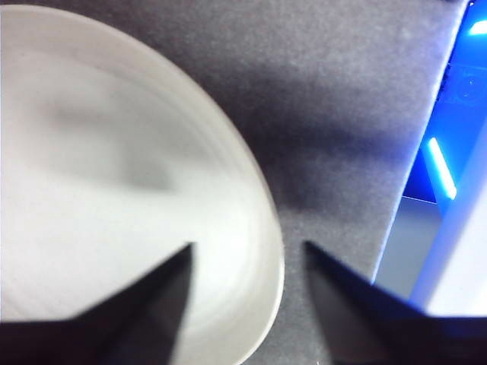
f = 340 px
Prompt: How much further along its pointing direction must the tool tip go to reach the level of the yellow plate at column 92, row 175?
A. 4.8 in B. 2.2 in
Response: B

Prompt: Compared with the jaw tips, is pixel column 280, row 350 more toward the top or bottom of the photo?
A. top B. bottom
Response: B

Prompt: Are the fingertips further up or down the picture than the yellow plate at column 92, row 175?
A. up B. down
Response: B

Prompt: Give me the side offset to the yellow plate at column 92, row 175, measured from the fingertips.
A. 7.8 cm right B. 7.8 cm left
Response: B

